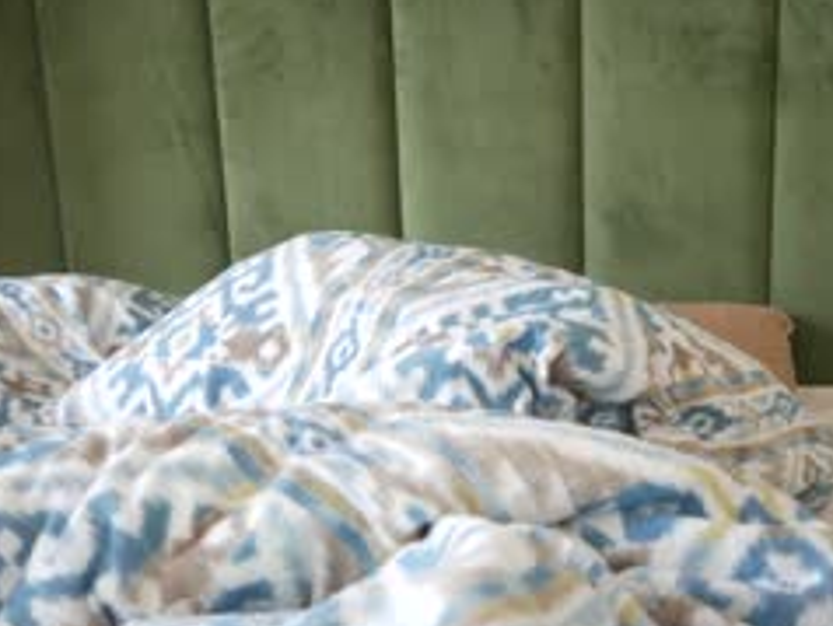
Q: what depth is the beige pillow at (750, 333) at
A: Close to 161.6cm.
